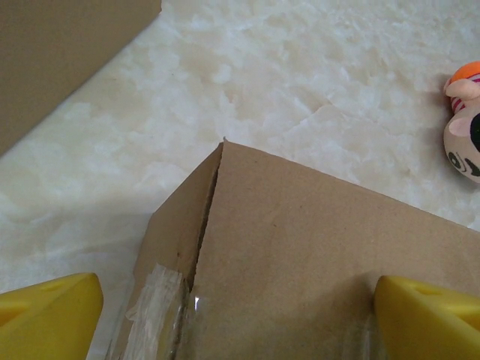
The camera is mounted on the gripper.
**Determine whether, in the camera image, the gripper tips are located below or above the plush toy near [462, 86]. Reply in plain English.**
The gripper tips appear below the plush toy near [462, 86] in the camera image.

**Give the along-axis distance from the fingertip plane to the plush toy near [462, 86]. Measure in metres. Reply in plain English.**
Along the tool axis, the plush toy near [462, 86] sits beyond the tool tip by 0.312 metres.

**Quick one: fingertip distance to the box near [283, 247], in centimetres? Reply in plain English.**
From the end effector fingertips to the box near [283, 247] it is 2.1 centimetres.

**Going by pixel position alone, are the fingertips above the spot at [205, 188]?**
No.

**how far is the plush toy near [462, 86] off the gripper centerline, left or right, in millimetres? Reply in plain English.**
Taken left-right from the claw, the plush toy near [462, 86] is located 280 millimetres to the right.

